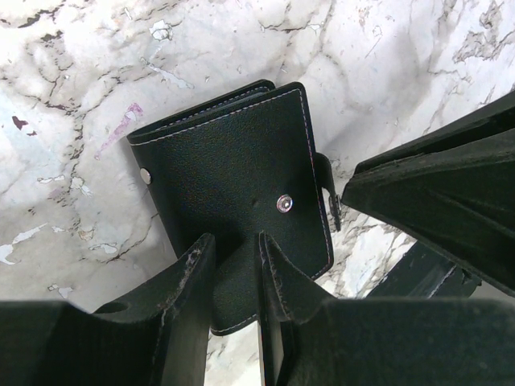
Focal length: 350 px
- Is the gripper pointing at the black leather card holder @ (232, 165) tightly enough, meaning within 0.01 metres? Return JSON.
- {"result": false}
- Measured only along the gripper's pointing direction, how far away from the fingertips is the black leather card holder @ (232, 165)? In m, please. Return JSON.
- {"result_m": 0.023}
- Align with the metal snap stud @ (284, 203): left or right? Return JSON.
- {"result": "right"}
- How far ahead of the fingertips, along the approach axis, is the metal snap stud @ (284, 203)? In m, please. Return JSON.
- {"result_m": 0.023}
